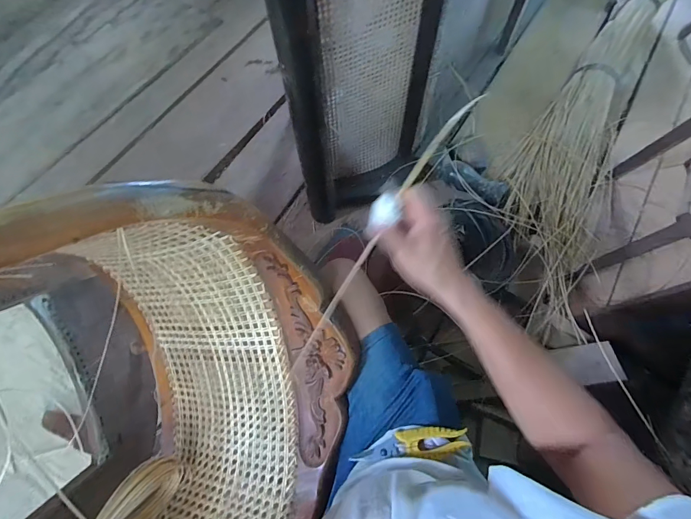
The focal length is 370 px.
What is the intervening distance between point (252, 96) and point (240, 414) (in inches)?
48.08

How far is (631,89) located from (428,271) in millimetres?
1467

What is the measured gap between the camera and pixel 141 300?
61.8 cm

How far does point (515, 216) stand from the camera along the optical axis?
1049 mm

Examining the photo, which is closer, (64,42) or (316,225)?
(316,225)

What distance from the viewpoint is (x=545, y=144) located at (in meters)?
1.158

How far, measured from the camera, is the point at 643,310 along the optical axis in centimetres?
82.9

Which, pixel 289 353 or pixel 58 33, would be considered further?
pixel 58 33

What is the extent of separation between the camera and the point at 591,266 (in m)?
1.001

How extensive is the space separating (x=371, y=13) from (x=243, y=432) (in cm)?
83.7

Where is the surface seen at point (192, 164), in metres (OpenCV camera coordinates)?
(-0.554, -0.345, 1.331)

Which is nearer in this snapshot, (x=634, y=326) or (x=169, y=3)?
(x=634, y=326)

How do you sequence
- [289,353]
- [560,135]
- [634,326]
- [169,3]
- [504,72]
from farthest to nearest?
1. [169,3]
2. [504,72]
3. [560,135]
4. [634,326]
5. [289,353]

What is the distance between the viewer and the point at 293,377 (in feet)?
1.982

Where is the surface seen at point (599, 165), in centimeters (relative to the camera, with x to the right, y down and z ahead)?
(82.0, -30.4, 119.1)

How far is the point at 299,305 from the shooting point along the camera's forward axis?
1.832 ft

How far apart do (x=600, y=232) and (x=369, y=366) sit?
0.965 meters

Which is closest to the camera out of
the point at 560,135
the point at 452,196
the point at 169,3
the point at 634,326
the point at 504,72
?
the point at 634,326

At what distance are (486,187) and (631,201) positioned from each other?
1.646ft

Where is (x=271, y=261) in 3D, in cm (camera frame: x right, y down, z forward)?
(-10.3, 0.3, 51.8)

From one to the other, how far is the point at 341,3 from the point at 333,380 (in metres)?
0.680

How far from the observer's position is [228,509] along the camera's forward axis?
1.955 feet

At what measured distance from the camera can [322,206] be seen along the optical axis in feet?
3.443
